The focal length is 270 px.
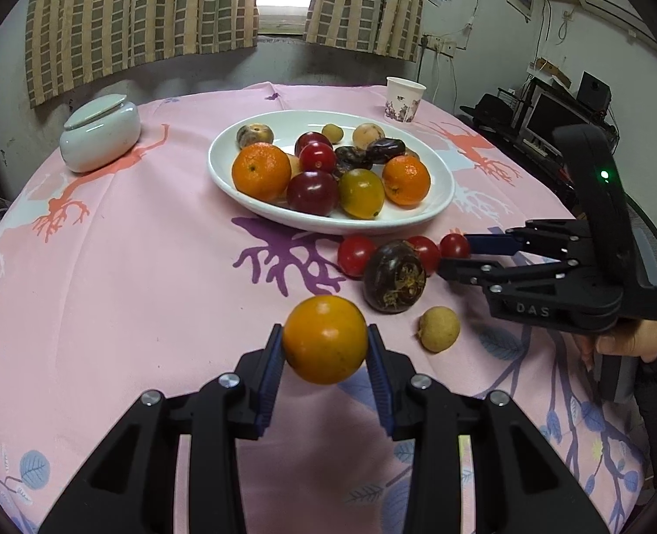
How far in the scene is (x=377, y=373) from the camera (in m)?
0.091

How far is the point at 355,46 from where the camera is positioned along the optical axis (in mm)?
691

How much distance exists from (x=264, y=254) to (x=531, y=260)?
280 mm

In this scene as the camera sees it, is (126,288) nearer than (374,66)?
Yes

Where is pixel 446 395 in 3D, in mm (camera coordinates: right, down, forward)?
(37, 40, 70)

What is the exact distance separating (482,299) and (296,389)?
161 mm

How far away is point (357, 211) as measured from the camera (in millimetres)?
207

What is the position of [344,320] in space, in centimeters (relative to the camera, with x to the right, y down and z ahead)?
(0.6, 2.1, 10.2)

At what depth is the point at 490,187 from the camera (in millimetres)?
319

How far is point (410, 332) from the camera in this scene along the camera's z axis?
168 mm

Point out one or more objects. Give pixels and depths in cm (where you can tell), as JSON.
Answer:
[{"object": "white lidded jar", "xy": [101, 131]}, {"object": "paper cup", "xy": [405, 99], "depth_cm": 38.1}, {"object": "white plate", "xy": [411, 223], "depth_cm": 18.5}, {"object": "round orange-yellow fruit", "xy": [325, 339], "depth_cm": 9.7}]

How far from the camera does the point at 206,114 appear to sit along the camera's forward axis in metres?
0.354

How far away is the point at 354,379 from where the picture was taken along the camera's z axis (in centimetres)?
14.4

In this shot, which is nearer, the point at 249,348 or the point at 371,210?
the point at 249,348

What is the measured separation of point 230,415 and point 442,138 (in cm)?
48.7

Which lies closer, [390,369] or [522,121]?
[390,369]

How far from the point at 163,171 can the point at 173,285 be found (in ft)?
0.530

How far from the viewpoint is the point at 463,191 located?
30.1cm
